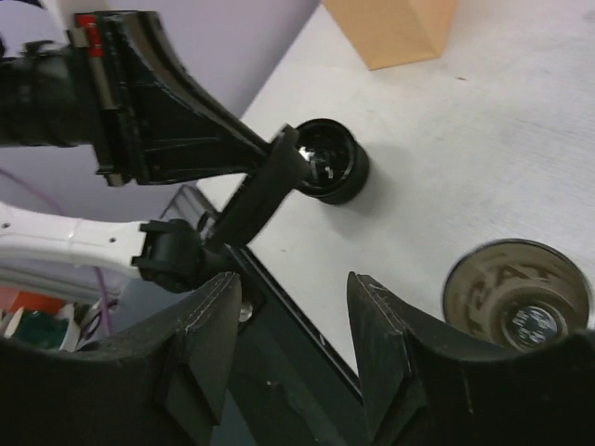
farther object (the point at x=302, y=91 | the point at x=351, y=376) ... The point at x=302, y=91.
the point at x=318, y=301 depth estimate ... 0.449 metres.
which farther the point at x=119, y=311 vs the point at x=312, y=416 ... The point at x=119, y=311.
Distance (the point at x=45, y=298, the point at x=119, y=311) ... 0.245 metres.
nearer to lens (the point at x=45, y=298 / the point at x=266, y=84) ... The point at x=266, y=84.
